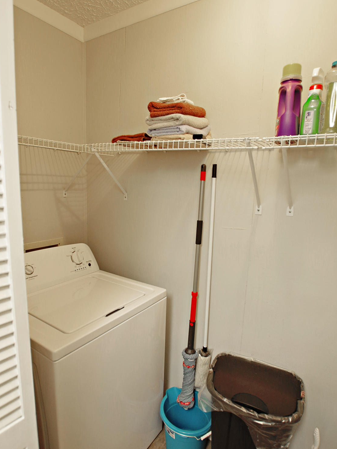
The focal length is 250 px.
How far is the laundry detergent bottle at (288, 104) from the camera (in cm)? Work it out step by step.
Opposite edges: (292, 63), (287, 136)
Actual size ≈ 27.8 cm
Size in pixels = √((292 - 287)² + (136 - 63)²) = 73 px
Distance from the camera = focal length × actual size / size in pixels = 250 × 27.8 / 73 = 95.2 cm
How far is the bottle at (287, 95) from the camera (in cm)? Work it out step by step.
Opposite edges: (291, 63), (286, 135)
Actual size ≈ 27.6 cm
Size in pixels = √((291 - 286)² + (135 - 63)²) = 72 px
Distance from the camera = focal length × actual size / size in pixels = 250 × 27.6 / 72 = 95.8 cm
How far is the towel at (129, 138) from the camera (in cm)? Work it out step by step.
Opposite edges: (111, 140), (150, 137)
Actual size ≈ 20.6 cm
Size in pixels = √((150 - 111)² + (140 - 137)²) = 39 px
Distance from the camera = focal length × actual size / size in pixels = 250 × 20.6 / 39 = 132.1 cm
